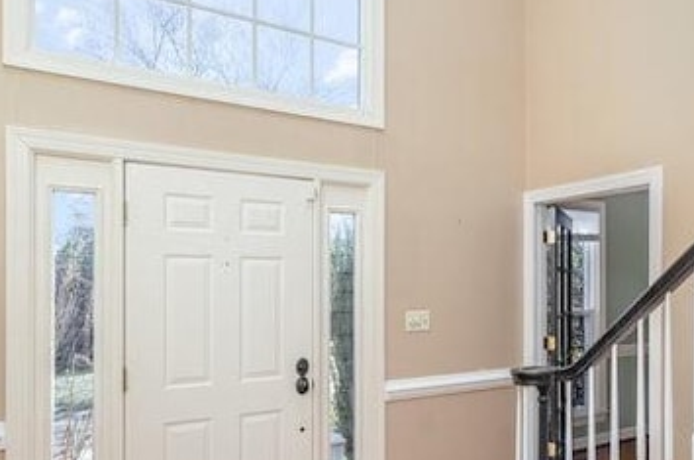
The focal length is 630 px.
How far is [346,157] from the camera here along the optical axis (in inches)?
136

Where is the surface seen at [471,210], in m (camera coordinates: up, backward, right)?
(0.12, -3.85, 0.78)

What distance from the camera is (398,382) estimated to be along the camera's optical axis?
11.5 feet

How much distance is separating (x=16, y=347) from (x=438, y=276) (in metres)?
2.13

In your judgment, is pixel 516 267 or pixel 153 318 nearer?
pixel 153 318

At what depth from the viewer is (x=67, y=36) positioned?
9.67 feet

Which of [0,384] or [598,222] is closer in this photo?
[0,384]

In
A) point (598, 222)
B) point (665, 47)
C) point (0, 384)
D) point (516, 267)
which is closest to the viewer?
point (0, 384)

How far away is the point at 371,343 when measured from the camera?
3.45m

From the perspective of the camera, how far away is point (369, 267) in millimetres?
3477

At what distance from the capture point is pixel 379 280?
3.48 metres

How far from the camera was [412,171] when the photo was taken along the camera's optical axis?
3.67 m

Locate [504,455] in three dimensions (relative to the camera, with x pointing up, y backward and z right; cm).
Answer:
(-146, -384, 102)

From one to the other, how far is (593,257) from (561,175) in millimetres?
1579

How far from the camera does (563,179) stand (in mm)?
3719

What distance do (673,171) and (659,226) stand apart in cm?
28

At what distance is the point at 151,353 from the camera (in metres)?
2.94

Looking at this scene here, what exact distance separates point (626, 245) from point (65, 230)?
14.5 ft

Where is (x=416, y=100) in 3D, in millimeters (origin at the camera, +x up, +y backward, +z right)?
(747, -3728, 421)

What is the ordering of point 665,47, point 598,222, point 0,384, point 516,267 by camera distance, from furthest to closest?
point 598,222 → point 516,267 → point 665,47 → point 0,384

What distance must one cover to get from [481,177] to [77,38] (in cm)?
224

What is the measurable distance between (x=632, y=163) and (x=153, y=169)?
2421 mm

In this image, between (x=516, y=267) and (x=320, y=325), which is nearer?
(x=320, y=325)
